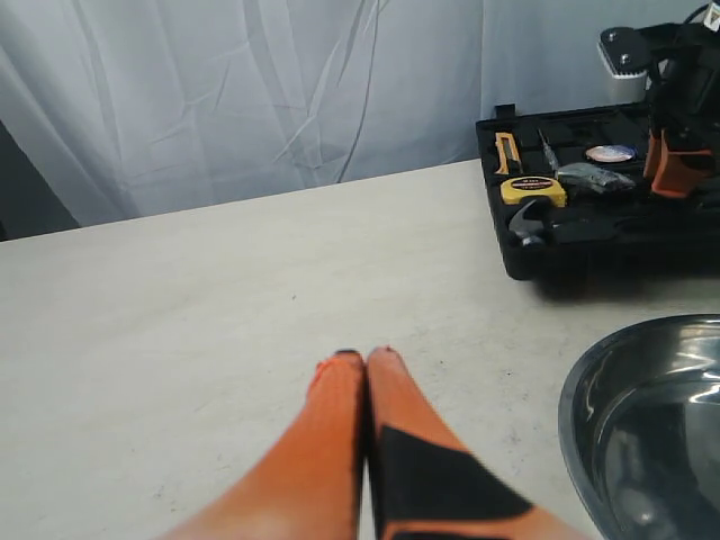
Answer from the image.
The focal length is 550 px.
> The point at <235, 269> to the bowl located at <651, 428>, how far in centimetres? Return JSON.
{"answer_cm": 38.2}
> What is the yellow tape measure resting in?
the black tool case
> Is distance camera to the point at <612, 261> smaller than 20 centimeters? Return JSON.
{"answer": false}
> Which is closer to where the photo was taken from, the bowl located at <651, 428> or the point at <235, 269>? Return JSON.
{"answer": "bowl located at <651, 428>"}
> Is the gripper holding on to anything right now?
No, the gripper's orange fingers don't appear to be holding anything.
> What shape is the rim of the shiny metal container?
Its rim looks round, though part of it is out of view.
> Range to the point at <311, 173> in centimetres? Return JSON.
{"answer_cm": 77.6}
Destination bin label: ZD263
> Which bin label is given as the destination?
The destination bin label is ZD263.
